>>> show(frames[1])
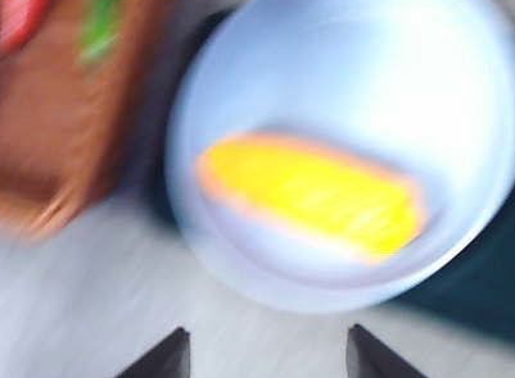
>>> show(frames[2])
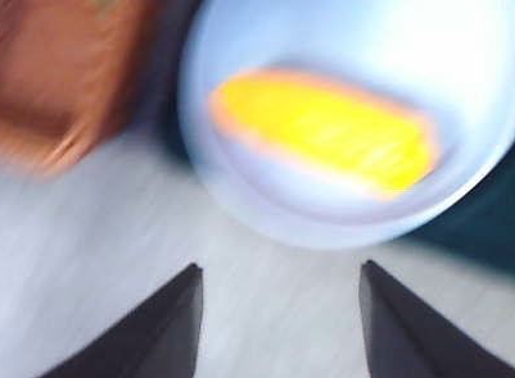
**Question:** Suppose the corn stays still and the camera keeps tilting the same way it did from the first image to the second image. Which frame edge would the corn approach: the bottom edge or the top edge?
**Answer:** the top edge

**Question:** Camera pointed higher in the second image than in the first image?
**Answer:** no

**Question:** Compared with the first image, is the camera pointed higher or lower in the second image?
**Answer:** lower

